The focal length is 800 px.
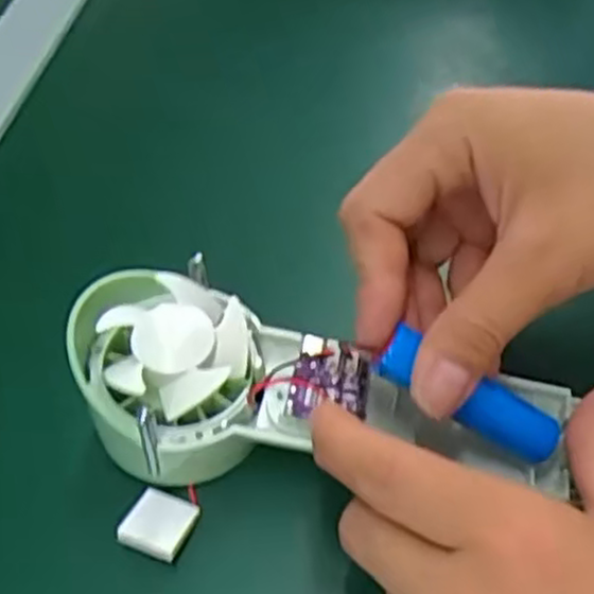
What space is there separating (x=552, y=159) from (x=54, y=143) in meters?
0.364

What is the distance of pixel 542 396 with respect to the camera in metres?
0.279

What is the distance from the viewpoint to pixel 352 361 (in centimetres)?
27.3

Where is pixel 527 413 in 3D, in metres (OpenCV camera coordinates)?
(0.075, 0.038, 0.259)

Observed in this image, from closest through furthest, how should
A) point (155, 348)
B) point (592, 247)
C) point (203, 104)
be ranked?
point (592, 247), point (155, 348), point (203, 104)

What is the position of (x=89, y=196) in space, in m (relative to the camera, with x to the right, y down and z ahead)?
(-0.141, -0.068, 0.558)

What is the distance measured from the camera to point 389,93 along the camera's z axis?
0.605m

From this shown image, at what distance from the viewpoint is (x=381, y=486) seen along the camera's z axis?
8.28 inches

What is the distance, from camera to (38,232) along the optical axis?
22.38 inches

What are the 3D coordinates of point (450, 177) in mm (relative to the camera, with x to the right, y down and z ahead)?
(46, -36, 242)

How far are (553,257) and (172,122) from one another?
35.0 centimetres

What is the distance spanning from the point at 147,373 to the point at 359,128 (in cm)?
40.8

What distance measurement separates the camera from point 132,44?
0.455m

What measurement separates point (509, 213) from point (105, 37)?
292mm

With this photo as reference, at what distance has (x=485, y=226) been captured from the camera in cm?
28.2

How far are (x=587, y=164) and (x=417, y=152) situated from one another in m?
0.050

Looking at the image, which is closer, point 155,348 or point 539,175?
point 539,175

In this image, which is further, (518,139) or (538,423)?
(538,423)

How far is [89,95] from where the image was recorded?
1.594 ft

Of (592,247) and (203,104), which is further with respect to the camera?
(203,104)

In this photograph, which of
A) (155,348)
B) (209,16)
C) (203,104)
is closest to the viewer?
(155,348)

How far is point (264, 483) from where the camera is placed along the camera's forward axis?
0.937 feet

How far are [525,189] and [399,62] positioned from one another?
0.384 metres
